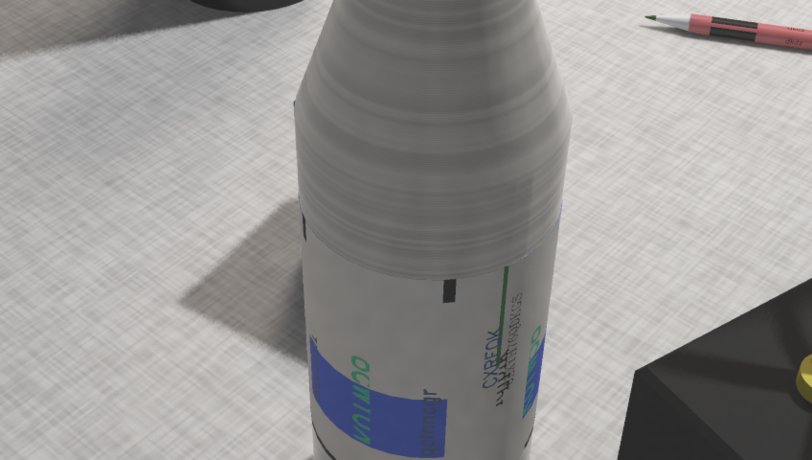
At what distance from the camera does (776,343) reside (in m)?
0.33

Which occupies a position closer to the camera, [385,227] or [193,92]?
[385,227]

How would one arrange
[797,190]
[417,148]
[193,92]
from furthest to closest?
1. [193,92]
2. [797,190]
3. [417,148]

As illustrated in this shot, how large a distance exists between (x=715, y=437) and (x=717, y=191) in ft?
0.58

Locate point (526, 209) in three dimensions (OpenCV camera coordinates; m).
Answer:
(0.025, -0.004, 0.258)

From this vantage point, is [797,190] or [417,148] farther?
[797,190]

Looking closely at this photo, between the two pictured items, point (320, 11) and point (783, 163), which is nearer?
point (783, 163)

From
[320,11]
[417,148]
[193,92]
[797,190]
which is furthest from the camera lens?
[320,11]

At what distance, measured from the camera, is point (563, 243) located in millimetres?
443

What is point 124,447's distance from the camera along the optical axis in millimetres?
373

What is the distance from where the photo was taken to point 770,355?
327mm

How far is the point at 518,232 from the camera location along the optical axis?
261 mm

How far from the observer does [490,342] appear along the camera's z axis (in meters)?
0.28

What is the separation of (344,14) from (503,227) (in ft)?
0.18

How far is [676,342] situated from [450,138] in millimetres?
191

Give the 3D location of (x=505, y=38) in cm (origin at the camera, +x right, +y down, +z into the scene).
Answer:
(1.9, -3.7, 24.0)

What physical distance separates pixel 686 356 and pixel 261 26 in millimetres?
286

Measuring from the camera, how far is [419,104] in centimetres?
24.0

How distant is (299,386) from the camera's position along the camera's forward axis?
1.283 feet

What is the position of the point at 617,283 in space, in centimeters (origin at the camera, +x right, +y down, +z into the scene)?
(7.2, 1.8, 42.8)

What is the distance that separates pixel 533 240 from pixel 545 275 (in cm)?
1.7

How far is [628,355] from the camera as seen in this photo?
40.3 centimetres

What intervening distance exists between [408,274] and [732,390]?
0.10 metres
